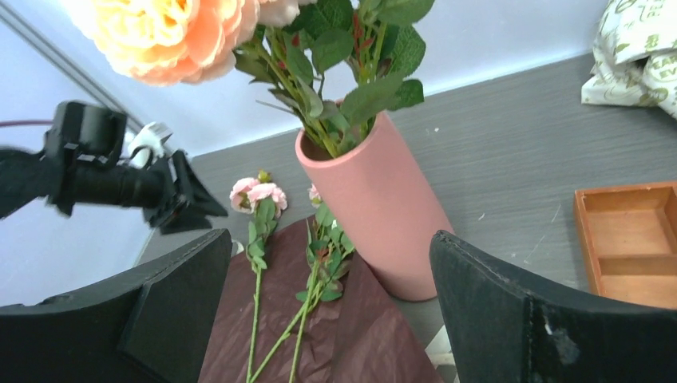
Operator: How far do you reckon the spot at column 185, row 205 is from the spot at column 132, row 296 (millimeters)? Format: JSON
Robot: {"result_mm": 427}
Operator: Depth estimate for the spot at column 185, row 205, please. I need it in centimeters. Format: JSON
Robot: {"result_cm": 47.5}
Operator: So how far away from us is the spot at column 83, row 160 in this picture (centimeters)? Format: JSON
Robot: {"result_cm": 40.2}
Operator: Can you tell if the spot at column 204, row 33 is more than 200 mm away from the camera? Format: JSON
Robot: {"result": false}
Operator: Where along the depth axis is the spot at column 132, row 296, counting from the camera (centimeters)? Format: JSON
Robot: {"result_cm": 7.9}
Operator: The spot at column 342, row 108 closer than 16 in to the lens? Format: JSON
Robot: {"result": true}
